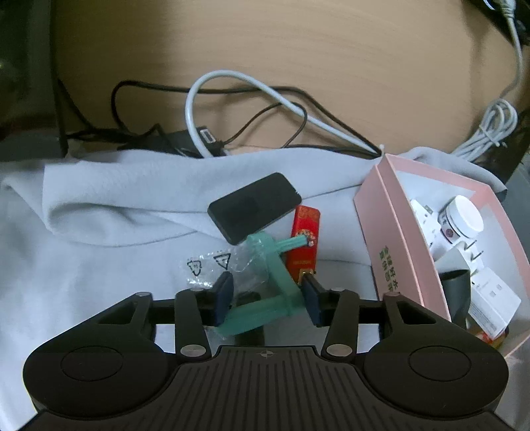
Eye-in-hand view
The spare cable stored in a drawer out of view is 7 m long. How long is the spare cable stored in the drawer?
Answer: The spare cable in the drawer is 7 m long.
Looking at the black slab located at (253, 207), how wide is it?
Answer: 3.9cm
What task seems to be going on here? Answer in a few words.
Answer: Picking up small objects
Compute the depth of the grey cloth located at (99, 232) in camera coordinates.
Answer: 17.2cm
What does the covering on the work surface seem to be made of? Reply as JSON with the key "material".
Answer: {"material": "fabric"}
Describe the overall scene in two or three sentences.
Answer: A dark two-fingered gripper with teal tips reaches over a surface covered in pale cloth, where a few small objects lie close together. To the right is an open pinkish box holding white and dark items. Black and pale cables run along the back in front of a tan panel.
